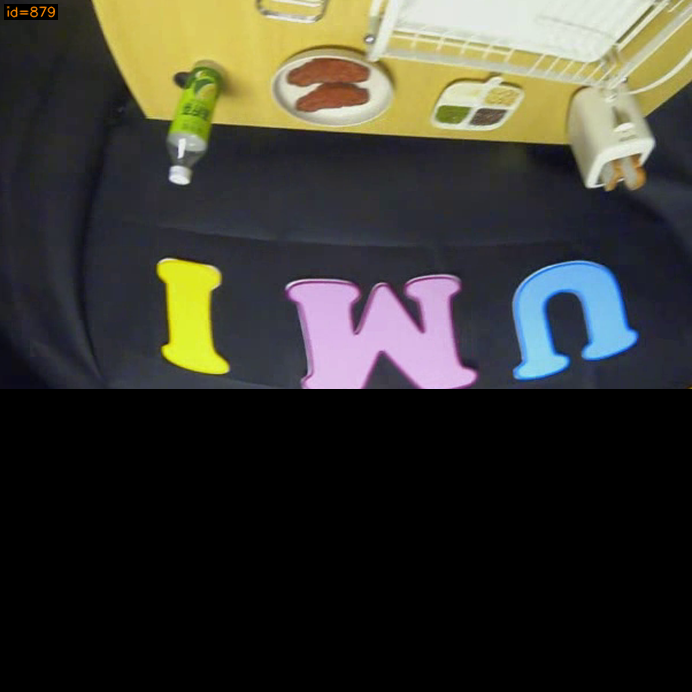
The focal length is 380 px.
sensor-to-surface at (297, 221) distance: 799 millimeters
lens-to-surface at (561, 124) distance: 721 millimeters
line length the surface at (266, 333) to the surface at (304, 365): 102 millimeters
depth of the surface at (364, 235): 787 millimeters
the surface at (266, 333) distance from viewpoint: 724 millimeters
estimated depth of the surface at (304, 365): 700 millimeters
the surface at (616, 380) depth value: 632 millimeters
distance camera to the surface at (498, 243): 773 millimeters
